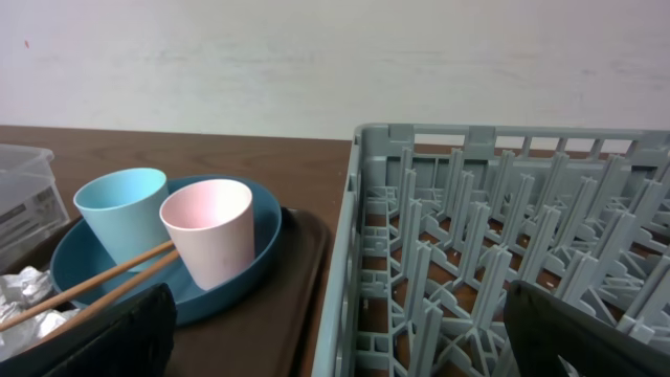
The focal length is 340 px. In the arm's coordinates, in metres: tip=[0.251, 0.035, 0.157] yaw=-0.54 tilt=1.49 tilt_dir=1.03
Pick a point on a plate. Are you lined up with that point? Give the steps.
Plate: pixel (80, 260)
Spot straight below the gripper: below the image
Gap right in the image ≈ -0.237 m
Gap up in the image ≈ 0.170 m
Image right, in the arm's axes = (cos(yaw), sin(yaw)) = (cos(-0.54), sin(-0.54)) = (0.858, -0.514)
Image up, in the arm's axes = (-sin(yaw), cos(yaw)) = (0.514, 0.858)
Move = gap right × image right + gap up × image up = -0.237 × (0.858, -0.514) + 0.170 × (0.514, 0.858) = (-0.116, 0.268) m
Target = tip + move = (0.251, 0.035) + (-0.116, 0.268) = (0.135, 0.303) m
Distance to move = √((-0.116)² + 0.268²) = 0.292 m
Lined up (within 0.02 m)? 0.292 ≥ 0.02, so no
